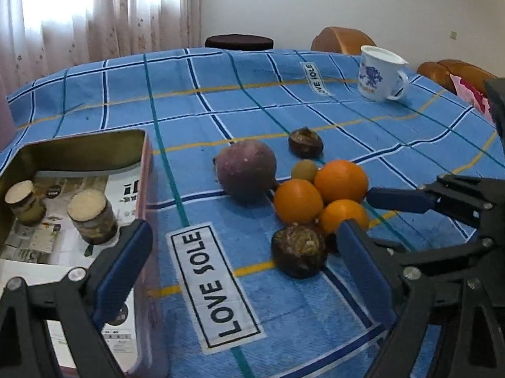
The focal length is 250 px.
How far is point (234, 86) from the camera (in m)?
0.424
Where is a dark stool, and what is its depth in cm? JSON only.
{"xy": [245, 43], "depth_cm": 194.2}
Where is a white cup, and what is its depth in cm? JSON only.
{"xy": [381, 78], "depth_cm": 41.9}
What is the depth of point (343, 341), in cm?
10.9
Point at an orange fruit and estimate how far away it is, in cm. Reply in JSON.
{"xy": [297, 199], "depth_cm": 17.7}
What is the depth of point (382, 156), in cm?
27.1
